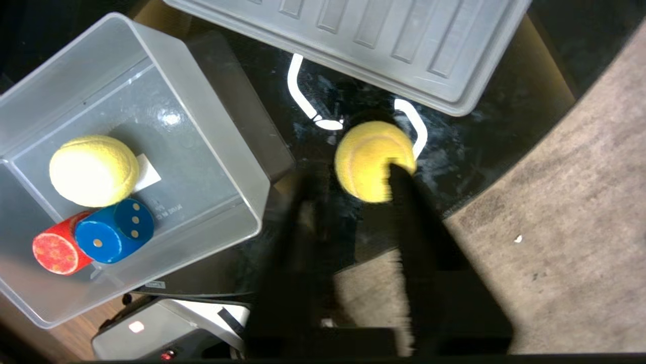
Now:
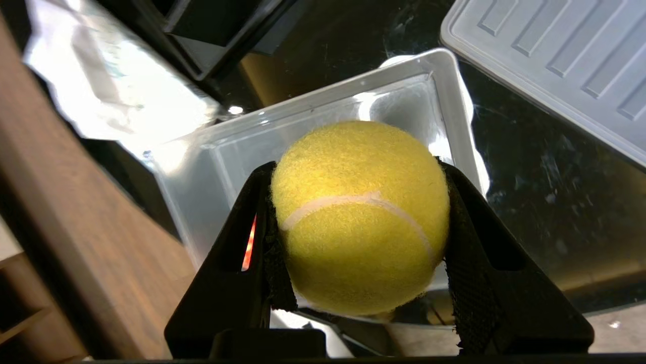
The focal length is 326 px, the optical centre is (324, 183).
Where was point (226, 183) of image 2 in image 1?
[37, 195]
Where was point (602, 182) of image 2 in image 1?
[362, 114]
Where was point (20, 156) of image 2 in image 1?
out of view
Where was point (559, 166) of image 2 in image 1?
[321, 107]
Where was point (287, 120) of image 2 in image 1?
[65, 119]
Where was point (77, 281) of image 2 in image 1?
[13, 327]
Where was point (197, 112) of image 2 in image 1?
out of view
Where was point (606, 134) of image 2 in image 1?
[347, 67]
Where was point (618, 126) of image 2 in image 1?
[355, 58]
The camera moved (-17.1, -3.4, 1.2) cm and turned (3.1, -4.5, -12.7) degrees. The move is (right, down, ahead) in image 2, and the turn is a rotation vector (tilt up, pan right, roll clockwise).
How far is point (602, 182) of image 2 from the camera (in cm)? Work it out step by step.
Match in image 1: (362, 114)
Lens distortion: small
With the camera's turn undone = (362, 114) rotated by (-3.1, 4.5, 12.7) degrees = (400, 144)
Parallax in x = 400 - 602 = -202 px
Pixels from centre = 400 - 324 = 76 px
Depth = (focal length × move right - pixels from centre × move ahead) / parallax = (326 × (-17.1) - 76 × 1.2) / (-202) = (-5574.6 - 91.2) / (-202) = -5665.8 / (-202) = 28.0 cm
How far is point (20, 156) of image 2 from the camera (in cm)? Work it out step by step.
Match in image 1: out of view, so can't triangulate
Estimated depth ≈ 99.4 cm
